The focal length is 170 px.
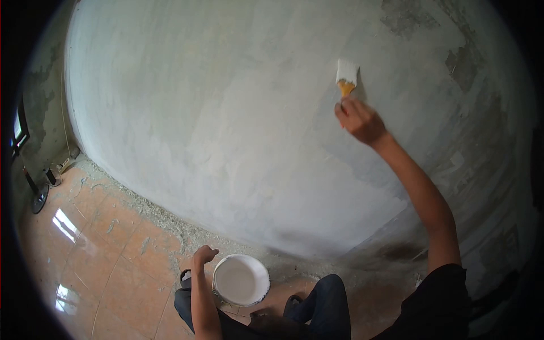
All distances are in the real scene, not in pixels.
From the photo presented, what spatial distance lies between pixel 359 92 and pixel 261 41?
0.949ft

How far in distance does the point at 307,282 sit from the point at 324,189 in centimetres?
77.6

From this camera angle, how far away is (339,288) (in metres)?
0.553

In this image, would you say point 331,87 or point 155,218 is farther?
point 155,218

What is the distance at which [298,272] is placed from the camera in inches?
40.28

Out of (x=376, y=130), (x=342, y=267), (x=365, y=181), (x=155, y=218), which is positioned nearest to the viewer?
(x=376, y=130)

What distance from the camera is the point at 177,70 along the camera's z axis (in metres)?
0.419

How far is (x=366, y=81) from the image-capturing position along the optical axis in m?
0.380

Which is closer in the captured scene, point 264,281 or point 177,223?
point 264,281

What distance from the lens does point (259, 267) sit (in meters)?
0.818

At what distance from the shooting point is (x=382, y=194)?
0.607 m

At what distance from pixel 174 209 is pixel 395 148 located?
1174 millimetres

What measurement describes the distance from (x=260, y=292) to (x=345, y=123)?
86.4 cm

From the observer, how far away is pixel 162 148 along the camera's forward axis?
636 mm

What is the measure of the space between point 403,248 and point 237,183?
1225mm

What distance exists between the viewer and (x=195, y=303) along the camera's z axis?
319 mm

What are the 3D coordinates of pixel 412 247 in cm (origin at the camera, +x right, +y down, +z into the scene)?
(102.5, 62.0, 92.9)

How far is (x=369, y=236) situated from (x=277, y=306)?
688 mm

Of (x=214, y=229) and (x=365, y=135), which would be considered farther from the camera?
(x=214, y=229)

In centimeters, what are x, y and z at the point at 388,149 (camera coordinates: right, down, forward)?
(22.8, -3.6, 30.9)

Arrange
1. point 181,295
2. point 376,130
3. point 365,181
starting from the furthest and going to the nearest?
1. point 365,181
2. point 181,295
3. point 376,130

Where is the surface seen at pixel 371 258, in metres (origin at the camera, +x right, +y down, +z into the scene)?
(0.681, 0.667, 1.005)

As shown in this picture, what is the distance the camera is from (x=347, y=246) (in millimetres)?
897
